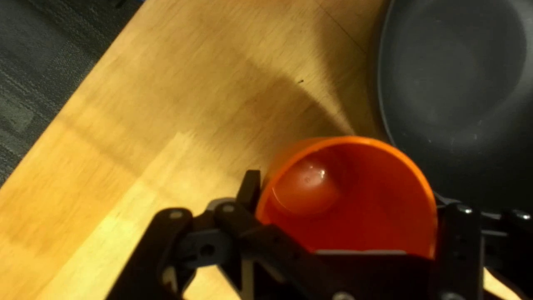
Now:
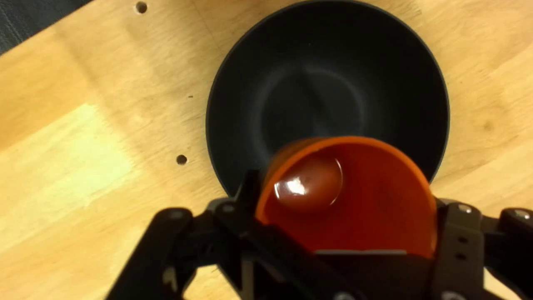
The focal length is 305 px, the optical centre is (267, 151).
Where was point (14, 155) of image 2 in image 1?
[117, 219]
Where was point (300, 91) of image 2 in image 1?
[438, 27]
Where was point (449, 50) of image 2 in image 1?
out of view
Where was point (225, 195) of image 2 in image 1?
hidden
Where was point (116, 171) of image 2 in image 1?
hidden
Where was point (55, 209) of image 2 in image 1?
hidden
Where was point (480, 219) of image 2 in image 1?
on the gripper
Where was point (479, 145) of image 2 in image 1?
out of view
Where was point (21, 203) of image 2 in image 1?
hidden
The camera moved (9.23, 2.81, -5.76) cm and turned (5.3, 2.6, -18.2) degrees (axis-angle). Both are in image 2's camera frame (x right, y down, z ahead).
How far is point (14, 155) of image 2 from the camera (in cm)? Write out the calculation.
Match in image 1: (117, 219)
Lens distortion: small
Without the rotation = (117, 219) rotated by (-5.3, -2.6, 18.2) degrees = (78, 196)
Parallax in x = 78 - 14 = 64 px
Pixels from centre = 78 - 267 = -189 px
Depth = (focal length * move right - pixels from centre * move ahead) / parallax = (305 * 9.23 - (-189) * (-5.76)) / 64 = (2815.15 - 1088.64) / 64 = 1726.51 / 64 = 27.0 cm
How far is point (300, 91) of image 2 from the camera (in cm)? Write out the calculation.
Match in image 1: (438, 27)
Lens distortion: small
Without the rotation = (438, 27) rotated by (-5.3, -2.6, 18.2) degrees = (441, 115)
Parallax in x = 441 - 300 = 141 px
Pixels from centre = 441 - 267 = 174 px
Depth = (focal length * move right - pixels from centre * move ahead) / parallax = (305 * 9.23 - 174 * (-5.76)) / 141 = (2815.15 - (-1002.24)) / 141 = 3817.39 / 141 = 27.1 cm
